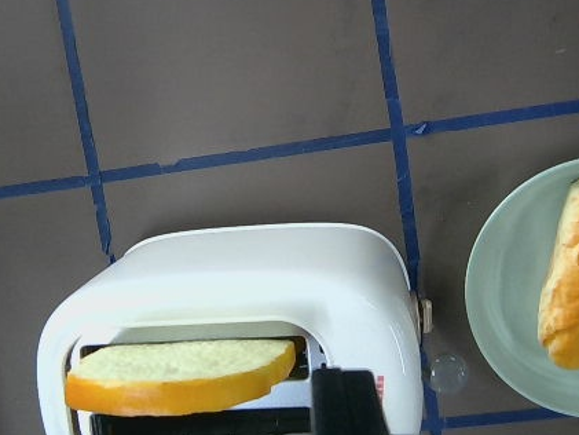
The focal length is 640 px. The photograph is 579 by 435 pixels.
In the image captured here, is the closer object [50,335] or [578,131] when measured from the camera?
[50,335]

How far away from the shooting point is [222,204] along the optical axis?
51.4cm

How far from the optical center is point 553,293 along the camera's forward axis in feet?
1.521

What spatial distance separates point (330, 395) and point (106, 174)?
1.360ft

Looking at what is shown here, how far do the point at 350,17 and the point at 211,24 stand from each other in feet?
0.353

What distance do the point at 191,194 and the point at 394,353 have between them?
23.2cm

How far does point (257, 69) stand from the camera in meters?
0.489

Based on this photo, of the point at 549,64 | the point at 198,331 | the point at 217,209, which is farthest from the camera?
the point at 217,209

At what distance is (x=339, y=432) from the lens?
0.128m

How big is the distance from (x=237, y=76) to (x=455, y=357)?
28.4cm

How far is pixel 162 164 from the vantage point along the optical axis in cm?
51.3

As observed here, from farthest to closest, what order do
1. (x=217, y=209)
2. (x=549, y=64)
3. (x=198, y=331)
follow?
(x=217, y=209), (x=549, y=64), (x=198, y=331)

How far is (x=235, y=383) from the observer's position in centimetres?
29.5

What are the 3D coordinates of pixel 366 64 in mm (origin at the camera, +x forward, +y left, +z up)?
(479, -59, 117)

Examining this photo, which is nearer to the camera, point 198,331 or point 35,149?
point 198,331

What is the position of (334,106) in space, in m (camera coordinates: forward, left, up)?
(0.488, -0.035, 0.086)

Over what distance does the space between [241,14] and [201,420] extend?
0.292m

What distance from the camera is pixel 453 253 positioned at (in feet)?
1.643

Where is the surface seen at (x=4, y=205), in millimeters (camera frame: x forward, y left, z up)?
(535, 238, 10)

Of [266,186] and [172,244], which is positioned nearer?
[172,244]

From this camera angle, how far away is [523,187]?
1.527 feet

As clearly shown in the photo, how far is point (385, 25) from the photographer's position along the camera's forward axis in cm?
47.1

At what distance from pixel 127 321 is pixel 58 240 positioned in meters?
0.201
